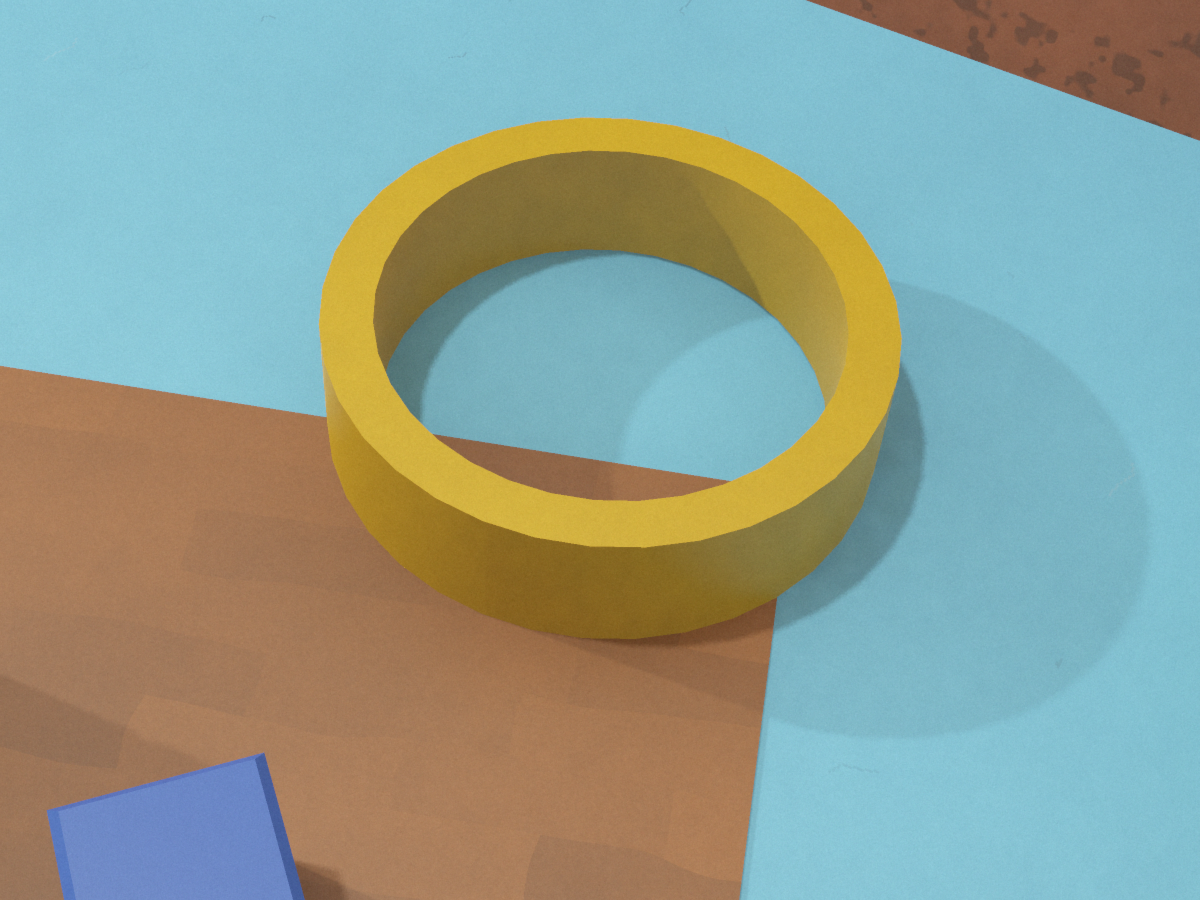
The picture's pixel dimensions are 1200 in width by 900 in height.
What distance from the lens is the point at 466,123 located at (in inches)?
14.92

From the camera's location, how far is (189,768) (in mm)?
288

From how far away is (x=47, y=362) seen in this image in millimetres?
336

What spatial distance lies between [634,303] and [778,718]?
8.7 centimetres

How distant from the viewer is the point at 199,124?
0.375m

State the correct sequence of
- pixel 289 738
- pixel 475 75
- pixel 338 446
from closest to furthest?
pixel 289 738, pixel 338 446, pixel 475 75

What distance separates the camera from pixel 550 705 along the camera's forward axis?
0.298m

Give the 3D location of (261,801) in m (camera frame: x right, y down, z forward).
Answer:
(-0.043, 0.045, 0.251)

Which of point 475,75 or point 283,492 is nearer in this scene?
point 283,492

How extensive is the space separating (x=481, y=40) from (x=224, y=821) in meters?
0.196

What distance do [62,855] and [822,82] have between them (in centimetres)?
22.1

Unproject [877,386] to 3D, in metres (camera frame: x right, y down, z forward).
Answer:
(0.043, -0.010, 0.309)

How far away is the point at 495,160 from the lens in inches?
13.27

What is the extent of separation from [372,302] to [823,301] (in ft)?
0.248

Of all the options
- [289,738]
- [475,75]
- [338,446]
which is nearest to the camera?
[289,738]

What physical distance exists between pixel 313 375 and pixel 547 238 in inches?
1.97

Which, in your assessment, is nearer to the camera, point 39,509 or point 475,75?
point 39,509

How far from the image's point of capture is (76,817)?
0.814ft

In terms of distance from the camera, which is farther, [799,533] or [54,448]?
[54,448]

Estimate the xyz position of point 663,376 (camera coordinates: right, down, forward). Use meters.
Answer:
(0.011, -0.013, 0.341)

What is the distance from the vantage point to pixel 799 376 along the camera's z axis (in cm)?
34.3

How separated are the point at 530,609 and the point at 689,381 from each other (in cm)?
5.9

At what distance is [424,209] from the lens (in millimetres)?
329
